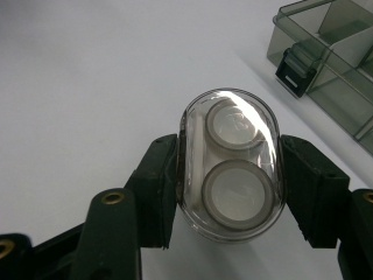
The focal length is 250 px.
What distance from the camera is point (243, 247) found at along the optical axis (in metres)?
0.125

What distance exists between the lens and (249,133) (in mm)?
84

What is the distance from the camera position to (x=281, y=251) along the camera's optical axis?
124 mm

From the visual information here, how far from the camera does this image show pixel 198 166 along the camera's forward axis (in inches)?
3.19

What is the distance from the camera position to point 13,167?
0.151 m

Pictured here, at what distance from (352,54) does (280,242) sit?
143 millimetres

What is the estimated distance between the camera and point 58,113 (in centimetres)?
17.2

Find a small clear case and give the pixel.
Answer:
(229, 162)

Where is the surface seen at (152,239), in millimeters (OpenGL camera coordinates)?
(-9, -28, -72)

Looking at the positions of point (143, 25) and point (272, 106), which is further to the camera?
point (143, 25)

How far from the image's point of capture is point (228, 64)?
200mm

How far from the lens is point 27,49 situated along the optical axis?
0.678 feet

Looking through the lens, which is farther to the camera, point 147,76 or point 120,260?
point 147,76

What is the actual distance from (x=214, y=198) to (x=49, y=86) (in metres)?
0.160

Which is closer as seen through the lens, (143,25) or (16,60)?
(16,60)

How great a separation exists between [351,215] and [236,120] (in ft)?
0.145

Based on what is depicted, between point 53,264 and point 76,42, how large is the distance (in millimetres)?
193

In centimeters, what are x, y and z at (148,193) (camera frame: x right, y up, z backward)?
(-1.0, -1.4, -6.9)
